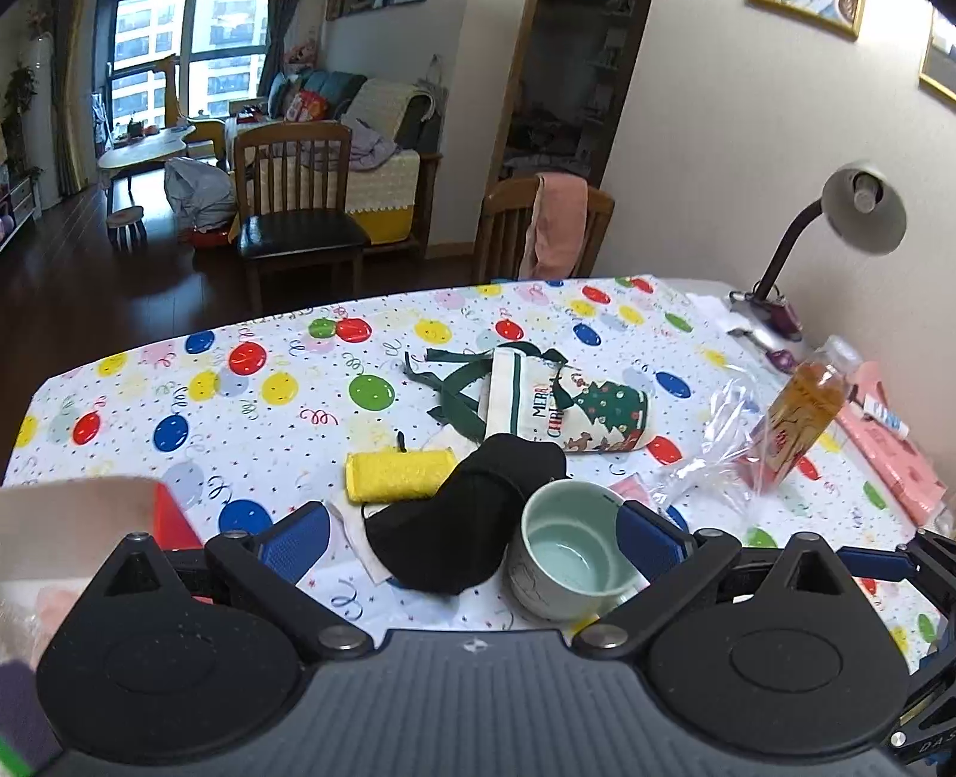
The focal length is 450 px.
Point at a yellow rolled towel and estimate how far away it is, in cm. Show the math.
Pixel: (397, 476)
Edge pixels: (400, 452), (401, 500)
Apparent size = √((401 - 400)² + (500 - 452)²) = 48 px
Real size ≈ 3.8 cm
Depth = focal length × real size / apparent size = 450 × 3.8 / 48 = 35.6 cm
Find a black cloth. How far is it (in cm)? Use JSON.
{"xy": [459, 520], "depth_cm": 25.9}
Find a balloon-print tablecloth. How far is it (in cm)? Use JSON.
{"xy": [179, 382], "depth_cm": 38.3}
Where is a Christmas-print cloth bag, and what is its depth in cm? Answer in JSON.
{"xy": [561, 409], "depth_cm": 39.0}
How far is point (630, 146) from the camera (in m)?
1.011
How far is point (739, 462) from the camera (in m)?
0.370
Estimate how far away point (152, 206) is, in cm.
235.9
